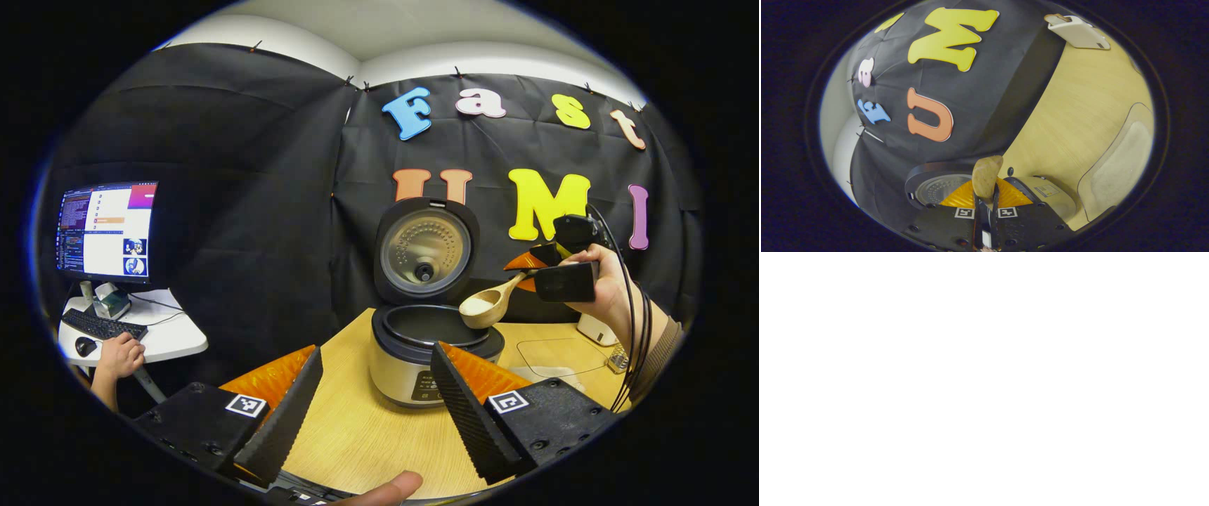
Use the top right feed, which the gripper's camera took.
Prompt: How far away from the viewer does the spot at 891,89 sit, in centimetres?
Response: 44.0 centimetres.

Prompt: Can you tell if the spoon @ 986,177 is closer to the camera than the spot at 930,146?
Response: Yep.

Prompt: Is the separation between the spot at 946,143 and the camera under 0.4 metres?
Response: Nope.

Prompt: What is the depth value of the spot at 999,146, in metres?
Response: 0.776 metres.

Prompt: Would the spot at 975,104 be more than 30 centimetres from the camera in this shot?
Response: Yep.

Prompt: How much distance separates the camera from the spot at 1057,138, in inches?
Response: 13.7 inches.

